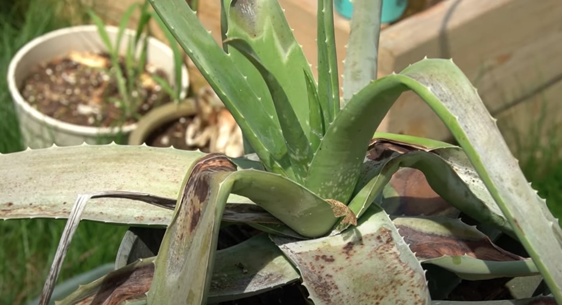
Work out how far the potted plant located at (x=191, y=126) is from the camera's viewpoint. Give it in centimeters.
approx. 144.7 cm

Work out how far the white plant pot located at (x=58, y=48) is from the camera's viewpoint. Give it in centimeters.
approx. 154.4 cm

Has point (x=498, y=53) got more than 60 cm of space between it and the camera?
yep

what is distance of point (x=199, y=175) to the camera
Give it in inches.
approx. 27.8 in

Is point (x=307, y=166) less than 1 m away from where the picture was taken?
yep

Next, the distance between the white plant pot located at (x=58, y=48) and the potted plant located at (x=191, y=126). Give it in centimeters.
approx. 26.8 cm

